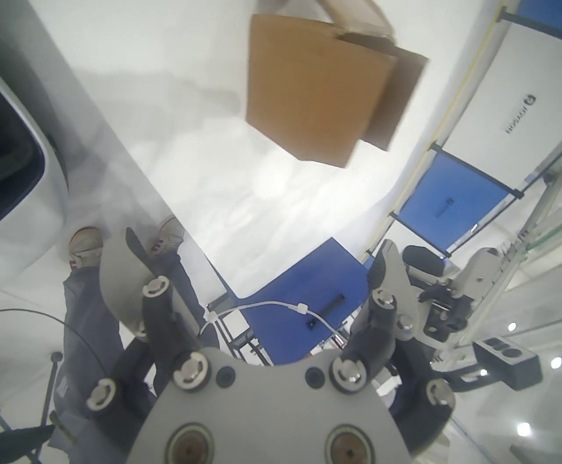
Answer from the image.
If you measured straight from the spot at pixel [283, 4] to the spot at pixel [164, 14] with a ruler, what would you get? -> Approximately 0.095 m.
Can you tell how far the spot at pixel [432, 200] is from the camera? -> Its depth is about 3.114 m.
For my depth test, please say which of the spot at pixel [359, 442] and the spot at pixel [487, 363] is the farther object. -> The spot at pixel [487, 363] lies farther out.
distance camera the spot at pixel [458, 186] -> Depth: 2.706 m.
